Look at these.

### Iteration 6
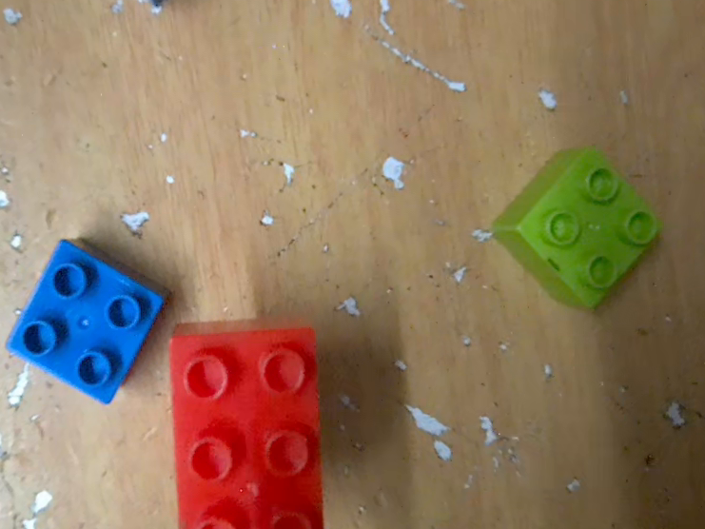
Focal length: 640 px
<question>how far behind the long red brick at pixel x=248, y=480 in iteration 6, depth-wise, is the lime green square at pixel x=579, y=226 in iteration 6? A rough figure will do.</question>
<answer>My estimate is 0.05 metres.</answer>

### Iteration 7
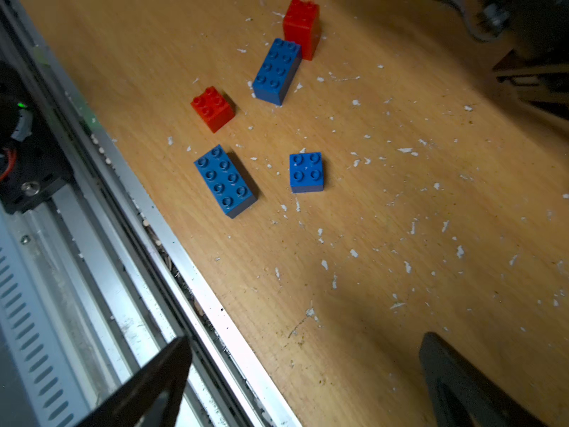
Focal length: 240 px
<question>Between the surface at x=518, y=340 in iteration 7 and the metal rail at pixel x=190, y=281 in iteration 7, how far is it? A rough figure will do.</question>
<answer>Roughly 0.30 metres.</answer>
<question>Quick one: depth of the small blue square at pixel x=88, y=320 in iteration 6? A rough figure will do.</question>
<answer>Looks like 0.16 metres.</answer>
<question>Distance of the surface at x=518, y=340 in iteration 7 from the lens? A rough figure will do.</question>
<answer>It's about 0.19 metres away.</answer>
